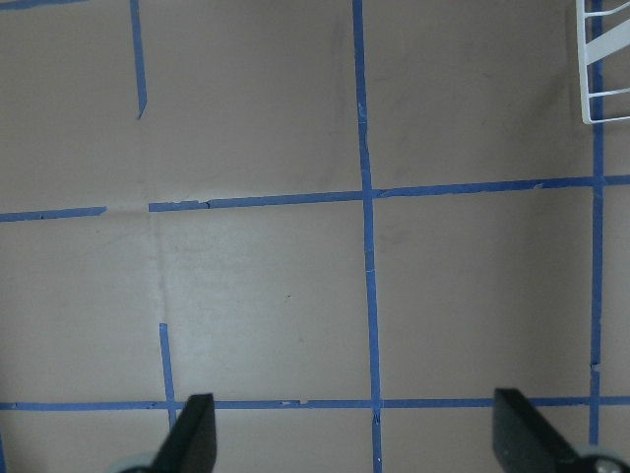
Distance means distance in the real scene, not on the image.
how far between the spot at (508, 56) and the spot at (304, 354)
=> 389 millimeters
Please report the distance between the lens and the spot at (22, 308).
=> 561 millimeters
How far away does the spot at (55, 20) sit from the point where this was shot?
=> 516 millimeters
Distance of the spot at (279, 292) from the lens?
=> 525 millimeters
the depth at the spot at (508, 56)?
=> 471 millimeters
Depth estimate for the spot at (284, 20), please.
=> 490 millimeters
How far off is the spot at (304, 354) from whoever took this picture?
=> 530 millimeters
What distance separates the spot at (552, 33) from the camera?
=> 464 millimeters
